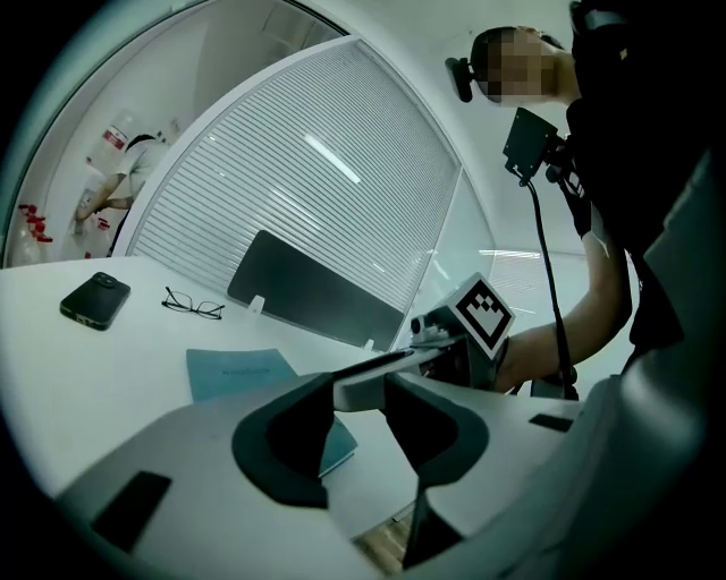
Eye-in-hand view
Who is nearer to the camera, point (x=246, y=282) or point (x=478, y=190)?
=> point (x=246, y=282)
Would you say point (x=264, y=169) is behind point (x=486, y=271), depth-wise, from the camera's view?
=> no
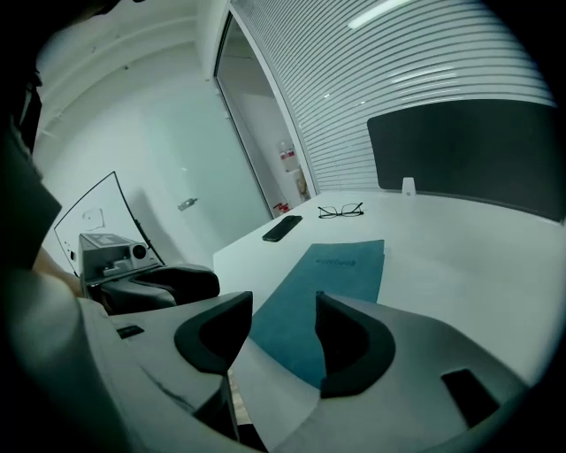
Who is nearer to the camera, point (x=250, y=116) or point (x=302, y=208)?
=> point (x=302, y=208)
Would you say point (x=324, y=257) is behind point (x=256, y=143), depth-wise, from the camera's view?
=> no
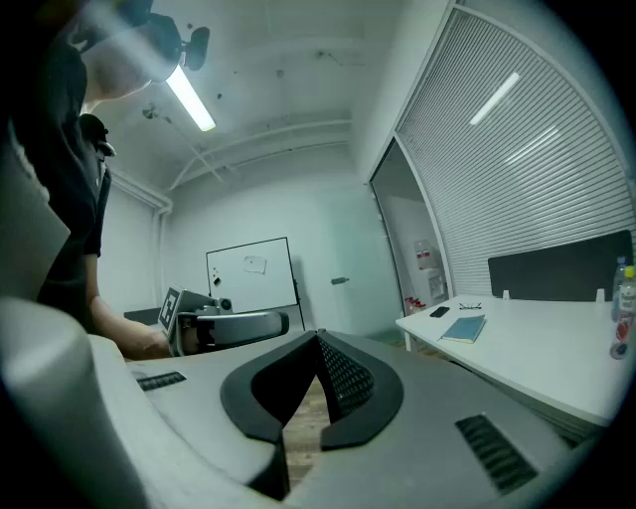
Who is nearer to the camera, point (x=321, y=234) or point (x=289, y=341)?
=> point (x=289, y=341)
Would you say point (x=353, y=318) is behind point (x=230, y=239), depth-wise, from the camera's view?
=> no
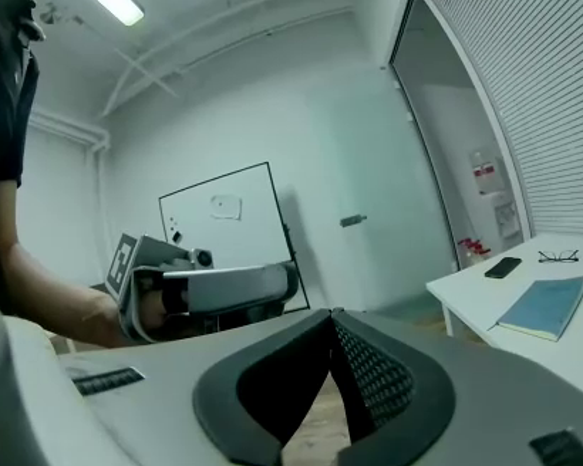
Who is nearer to the camera, point (x=196, y=188) or point (x=485, y=272)?
=> point (x=485, y=272)
Would you say point (x=265, y=46) is behind point (x=317, y=101), depth-wise, from the camera's view?
=> yes
